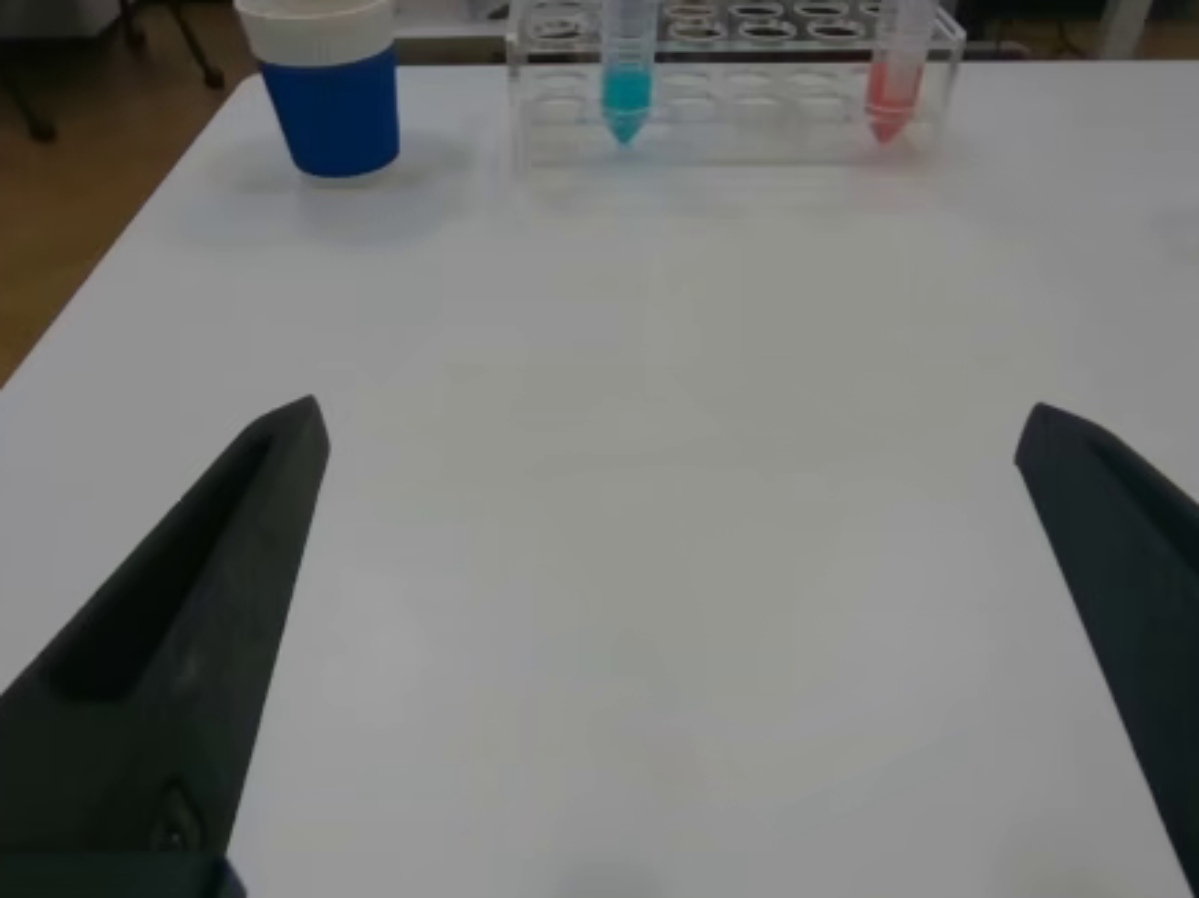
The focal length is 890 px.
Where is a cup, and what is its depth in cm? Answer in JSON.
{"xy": [354, 108], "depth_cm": 44.9}
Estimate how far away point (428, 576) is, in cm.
28.6
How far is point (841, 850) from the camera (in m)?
0.22
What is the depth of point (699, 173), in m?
0.49
